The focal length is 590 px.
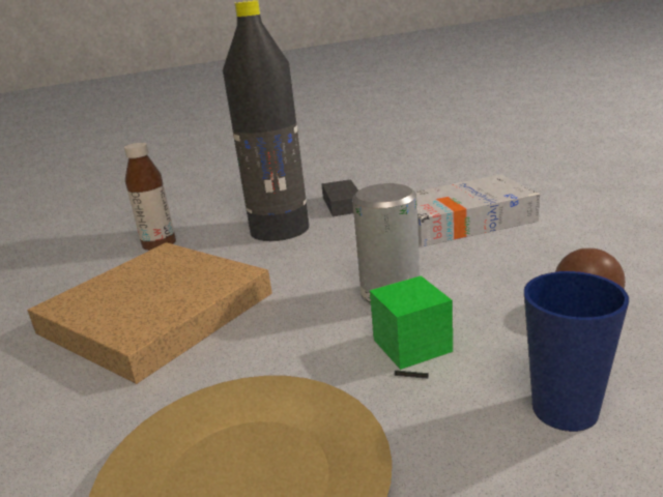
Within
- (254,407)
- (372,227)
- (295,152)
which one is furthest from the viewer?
(295,152)

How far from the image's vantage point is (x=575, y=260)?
56.0cm

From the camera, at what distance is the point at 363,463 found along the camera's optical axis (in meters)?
0.416

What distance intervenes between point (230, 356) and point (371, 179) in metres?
0.538

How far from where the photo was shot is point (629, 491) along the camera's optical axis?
0.386 meters

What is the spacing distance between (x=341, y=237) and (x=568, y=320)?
0.451 m

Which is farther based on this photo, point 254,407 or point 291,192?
point 291,192

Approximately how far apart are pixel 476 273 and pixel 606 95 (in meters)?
1.016

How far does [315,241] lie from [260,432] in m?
0.378

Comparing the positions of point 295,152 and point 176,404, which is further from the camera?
point 295,152

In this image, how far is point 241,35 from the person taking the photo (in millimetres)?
733

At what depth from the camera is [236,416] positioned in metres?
0.483

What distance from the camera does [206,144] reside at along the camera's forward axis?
1396mm

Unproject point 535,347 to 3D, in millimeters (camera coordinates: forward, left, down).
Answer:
(425, -148, 72)

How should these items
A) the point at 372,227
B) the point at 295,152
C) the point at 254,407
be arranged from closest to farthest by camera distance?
1. the point at 254,407
2. the point at 372,227
3. the point at 295,152

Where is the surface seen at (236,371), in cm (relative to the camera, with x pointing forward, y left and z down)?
(55.2, 8.9, 11.6)

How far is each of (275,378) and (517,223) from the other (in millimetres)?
434

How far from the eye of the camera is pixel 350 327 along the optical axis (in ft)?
1.973

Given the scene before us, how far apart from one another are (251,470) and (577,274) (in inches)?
11.23

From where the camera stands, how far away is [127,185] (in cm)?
80.5

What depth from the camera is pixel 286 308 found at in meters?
0.651

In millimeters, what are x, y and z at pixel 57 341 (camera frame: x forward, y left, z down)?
(622, 290, 98)
